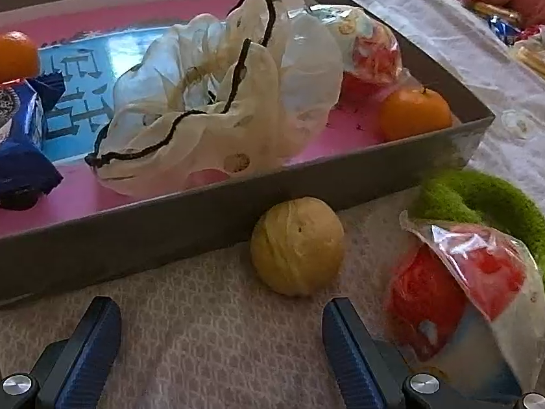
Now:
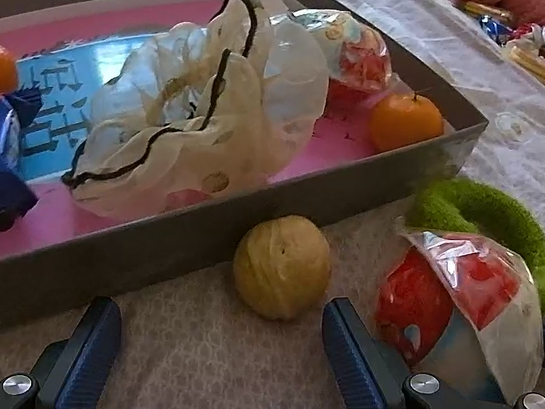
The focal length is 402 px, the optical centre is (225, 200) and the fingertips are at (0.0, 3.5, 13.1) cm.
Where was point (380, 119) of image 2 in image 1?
[390, 111]
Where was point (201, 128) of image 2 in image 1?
[223, 111]
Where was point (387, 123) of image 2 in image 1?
[397, 115]
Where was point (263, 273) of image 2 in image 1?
[281, 251]
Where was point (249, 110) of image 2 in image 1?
[267, 96]
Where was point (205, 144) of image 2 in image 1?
[226, 127]
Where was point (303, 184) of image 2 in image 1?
[318, 168]
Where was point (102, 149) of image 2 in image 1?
[124, 132]
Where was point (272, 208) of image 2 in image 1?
[285, 193]
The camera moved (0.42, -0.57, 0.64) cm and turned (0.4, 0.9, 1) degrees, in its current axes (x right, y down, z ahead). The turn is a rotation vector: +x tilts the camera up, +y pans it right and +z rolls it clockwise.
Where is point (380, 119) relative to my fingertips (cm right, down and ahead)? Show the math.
Same point in image 1: (390, 111)
Lens distortion: too large to triangulate
Depth by eye: about 17.4 cm
Right of the camera: about 7.2 cm
Down from the camera: about -3.8 cm
Offset = (right, down, depth) - fingertips = (7.2, -3.8, 17.4) - (0.0, 3.5, 13.1) = (7.2, -7.3, 4.3) cm
If I closed now, would that point be between the fingertips? no
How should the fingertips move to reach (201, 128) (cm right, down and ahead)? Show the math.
Same point in image 1: (223, 111)
Lens distortion: small
Without the rotation = (223, 111) rotated by (-0.4, -0.9, -1) degrees = (215, 114)
Disparity in x = 215 - 201 = 14 px
Pixels from centre = 215 - 225 = -10 px
Depth = (focal length * move right - pixels from centre * move ahead) / disparity = (402 * 0.42 - (-10) * 0.64) / 14 = (168.84 - (-6.4)) / 14 = 175.24 / 14 = 12.5 cm
Right of the camera = (x - centre x) * depth / focal length = (201 - 225) * 12.5 / 402 = -0.7 cm
Down from the camera = (y - centre y) * depth / focal length = (128 - 200) * 12.5 / 402 = -2.2 cm
Offset = (right, down, depth) - fingertips = (-0.7, -2.2, 12.5) - (0.0, 3.5, 13.1) = (-0.7, -5.7, -0.6) cm
If I closed now, would that point be between the fingertips? no
